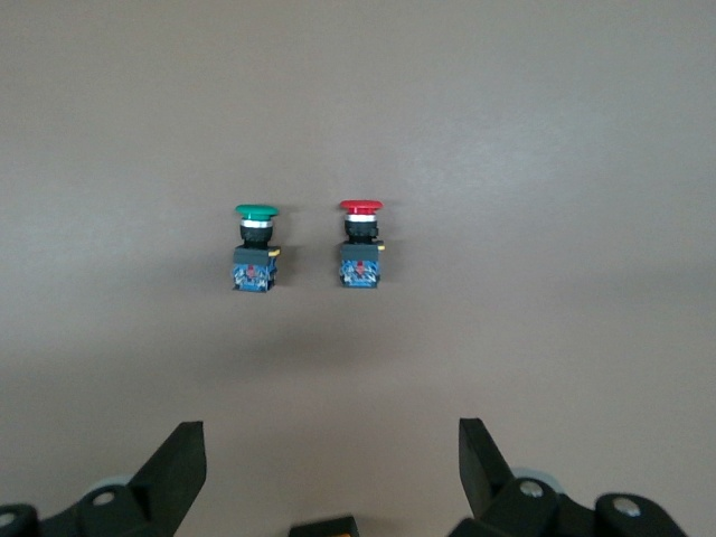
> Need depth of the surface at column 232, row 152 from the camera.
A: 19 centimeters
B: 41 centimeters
B: 41 centimeters
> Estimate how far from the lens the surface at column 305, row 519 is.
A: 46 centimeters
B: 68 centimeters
A: 46 centimeters
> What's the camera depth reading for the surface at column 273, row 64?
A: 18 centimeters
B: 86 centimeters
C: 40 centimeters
C: 40 centimeters
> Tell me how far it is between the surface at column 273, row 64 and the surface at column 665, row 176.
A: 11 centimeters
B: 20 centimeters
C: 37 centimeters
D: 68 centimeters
C: 37 centimeters
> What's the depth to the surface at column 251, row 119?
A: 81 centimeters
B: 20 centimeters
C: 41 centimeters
C: 41 centimeters
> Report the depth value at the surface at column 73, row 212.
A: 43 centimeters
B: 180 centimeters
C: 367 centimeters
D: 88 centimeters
A: 43 centimeters
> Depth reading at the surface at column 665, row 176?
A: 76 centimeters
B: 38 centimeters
B: 38 centimeters
